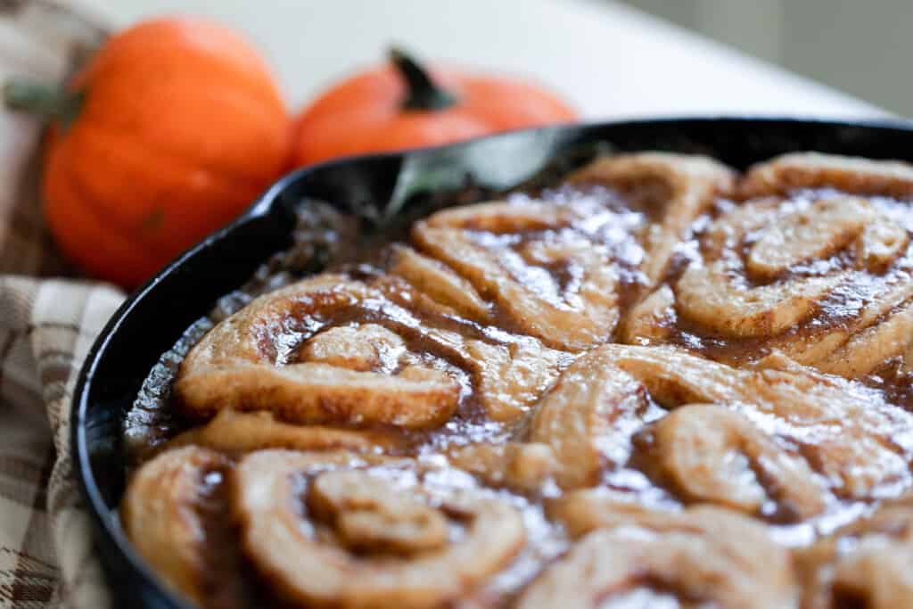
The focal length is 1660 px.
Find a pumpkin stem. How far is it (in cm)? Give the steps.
Pixel: (419, 85)
Opposite edges: (390, 49), (441, 109)
Apparent size = sqrt((441 - 390)^2 + (109 - 49)^2) = 79 px
Real size ≈ 2.6 cm
Distance from the camera = focal length * real size / apparent size = 1660 * 2.6 / 79 = 54.6 cm
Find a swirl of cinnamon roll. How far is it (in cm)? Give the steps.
Pixel: (357, 359)
Opposite edges: (185, 359), (561, 363)
Apparent size = sqrt((561 - 185)^2 + (363 - 359)^2) = 376 px
Real size ≈ 8.9 cm
Distance from the camera = focal length * real size / apparent size = 1660 * 8.9 / 376 = 39.3 cm
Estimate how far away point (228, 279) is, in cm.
43.0
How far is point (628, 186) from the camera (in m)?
0.464
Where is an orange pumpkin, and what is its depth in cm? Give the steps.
Pixel: (418, 111)
Opposite edges: (298, 121), (563, 102)
Apparent size = sqrt((563 - 298)^2 + (121 - 102)^2) = 266 px
Real size ≈ 8.8 cm
Distance from the camera = focal length * real size / apparent size = 1660 * 8.8 / 266 = 54.9 cm
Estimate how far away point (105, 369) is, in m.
0.386
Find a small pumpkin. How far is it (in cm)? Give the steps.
Pixel: (155, 144)
Opposite edges: (57, 239), (254, 50)
Apparent size = sqrt((254 - 57)^2 + (239 - 50)^2) = 273 px
Real size ≈ 8.9 cm
Distance from the camera = focal length * real size / apparent size = 1660 * 8.9 / 273 = 54.1 cm
